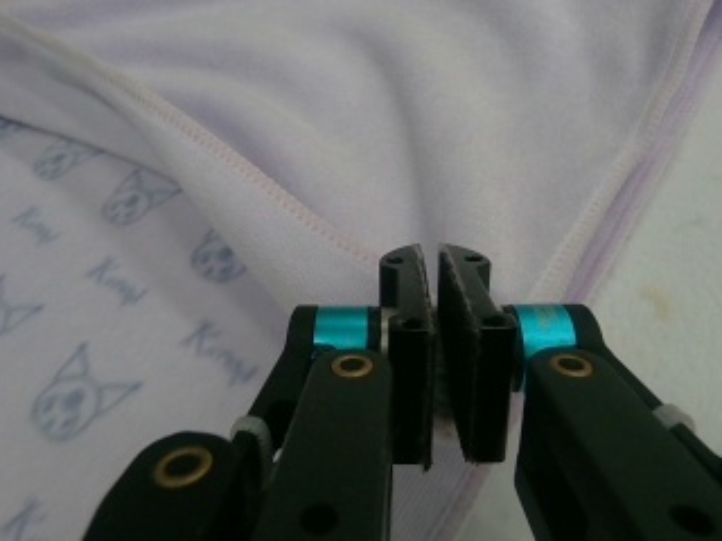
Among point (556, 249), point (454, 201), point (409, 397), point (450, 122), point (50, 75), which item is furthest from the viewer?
point (50, 75)

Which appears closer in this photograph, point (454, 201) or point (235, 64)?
point (454, 201)

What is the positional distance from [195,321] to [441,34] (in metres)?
0.147

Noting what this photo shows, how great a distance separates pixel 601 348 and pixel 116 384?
130mm

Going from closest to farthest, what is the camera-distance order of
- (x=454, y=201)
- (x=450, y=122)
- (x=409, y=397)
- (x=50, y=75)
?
(x=409, y=397) → (x=454, y=201) → (x=450, y=122) → (x=50, y=75)

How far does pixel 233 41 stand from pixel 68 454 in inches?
6.90

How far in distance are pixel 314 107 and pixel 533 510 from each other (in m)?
0.162

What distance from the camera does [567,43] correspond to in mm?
187

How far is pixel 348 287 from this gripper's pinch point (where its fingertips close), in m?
0.023

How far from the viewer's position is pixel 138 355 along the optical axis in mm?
149

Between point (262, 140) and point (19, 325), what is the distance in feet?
0.334

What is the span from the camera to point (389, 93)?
18.8 centimetres

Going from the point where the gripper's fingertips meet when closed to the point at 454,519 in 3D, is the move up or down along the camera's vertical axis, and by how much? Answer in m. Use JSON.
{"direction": "down", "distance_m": 0.038}

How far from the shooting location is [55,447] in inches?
5.32

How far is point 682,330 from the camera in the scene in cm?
12.6

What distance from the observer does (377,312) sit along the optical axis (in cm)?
8.8

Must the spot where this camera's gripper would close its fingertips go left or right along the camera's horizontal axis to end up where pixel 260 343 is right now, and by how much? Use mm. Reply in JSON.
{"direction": "left", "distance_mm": 40}

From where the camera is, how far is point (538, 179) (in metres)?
0.149

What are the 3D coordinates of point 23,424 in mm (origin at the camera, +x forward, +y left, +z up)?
(141, 95, -44)

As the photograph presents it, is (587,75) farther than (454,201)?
Yes

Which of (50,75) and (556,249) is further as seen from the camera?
(50,75)

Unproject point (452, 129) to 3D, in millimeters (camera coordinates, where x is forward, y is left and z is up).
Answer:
(168, -32, 49)

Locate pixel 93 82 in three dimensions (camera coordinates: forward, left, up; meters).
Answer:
(0.194, 0.104, 0.074)

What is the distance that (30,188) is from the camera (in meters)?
0.207

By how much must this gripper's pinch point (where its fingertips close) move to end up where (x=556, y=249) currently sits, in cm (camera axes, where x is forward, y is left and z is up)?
(1.3, -3.8, 1.2)

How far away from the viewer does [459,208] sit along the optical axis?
5.61 inches

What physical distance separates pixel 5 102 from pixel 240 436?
0.243 meters
